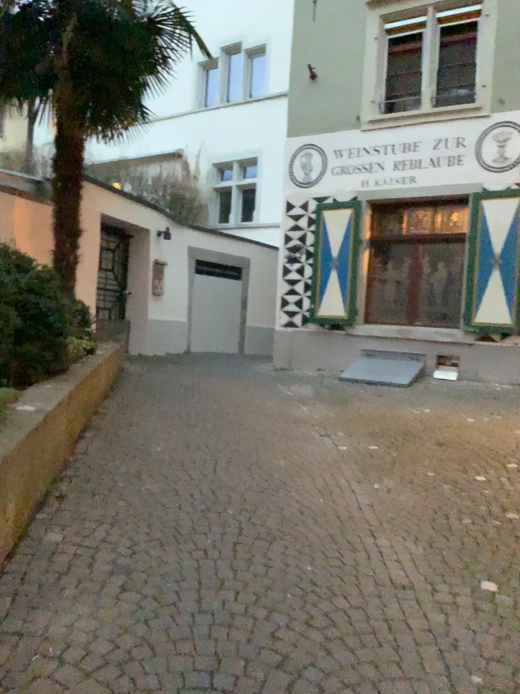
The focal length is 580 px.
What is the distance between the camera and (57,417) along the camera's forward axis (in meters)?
3.22

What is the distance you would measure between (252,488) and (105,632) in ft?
5.54

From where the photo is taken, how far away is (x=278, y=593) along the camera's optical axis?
238cm

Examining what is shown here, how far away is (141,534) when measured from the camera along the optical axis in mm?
2768

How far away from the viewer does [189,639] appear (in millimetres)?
2018

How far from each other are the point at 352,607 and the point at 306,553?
1.55 feet

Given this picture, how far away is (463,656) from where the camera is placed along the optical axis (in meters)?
2.09

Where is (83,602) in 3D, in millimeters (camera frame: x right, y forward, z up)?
(-653, 2160, -979)

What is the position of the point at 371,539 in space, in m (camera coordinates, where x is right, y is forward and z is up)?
(0.59, 3.03, -1.05)

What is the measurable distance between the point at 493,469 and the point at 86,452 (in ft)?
9.48

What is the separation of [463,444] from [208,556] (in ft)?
9.67

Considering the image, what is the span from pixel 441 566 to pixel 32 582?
1.83 meters

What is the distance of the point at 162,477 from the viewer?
3.60 metres

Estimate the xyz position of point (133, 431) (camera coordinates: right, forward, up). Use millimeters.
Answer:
(-998, 4574, -724)

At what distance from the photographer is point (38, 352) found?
13.0 ft

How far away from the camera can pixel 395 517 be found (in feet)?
11.0

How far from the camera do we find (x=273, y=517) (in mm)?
3172
